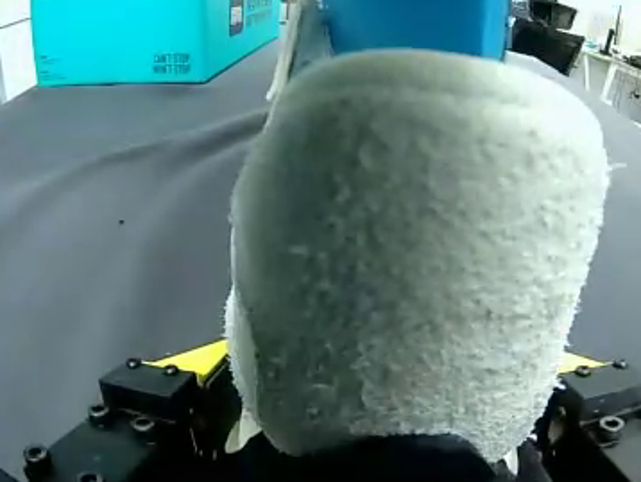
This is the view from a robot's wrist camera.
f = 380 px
(1) Guess how far the spot at pixel (561, 79) is from the lens. Measure in inches.
Solution: 25.2
(2) Where along the depth axis is the spot at pixel (448, 400), counting from the camera (inches)?
Solution: 2.1
(3) In this picture, how far from the camera is the spot at pixel (561, 38) (inches)?
Solution: 59.9
(4) Need depth of the spot at pixel (167, 386) from the camera. Measure in inches.
Solution: 2.9
